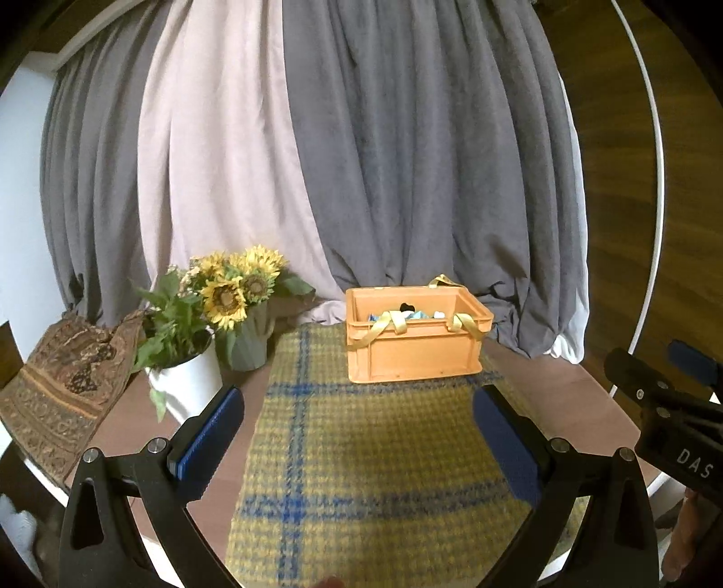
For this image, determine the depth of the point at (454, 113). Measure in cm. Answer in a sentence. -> The camera is separated from the point at (454, 113) by 53.2 centimeters.
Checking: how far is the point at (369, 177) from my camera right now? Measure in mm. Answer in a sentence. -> The distance from the camera to the point at (369, 177) is 586 millimeters.
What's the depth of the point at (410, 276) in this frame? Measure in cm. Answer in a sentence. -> The depth of the point at (410, 276) is 69.0 centimeters.
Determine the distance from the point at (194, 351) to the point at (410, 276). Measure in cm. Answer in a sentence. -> The distance separating the point at (194, 351) and the point at (410, 276) is roughly 51.9 centimeters.
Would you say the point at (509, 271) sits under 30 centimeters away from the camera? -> no
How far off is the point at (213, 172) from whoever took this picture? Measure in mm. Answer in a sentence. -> The point at (213, 172) lies at roughly 547 millimeters from the camera.
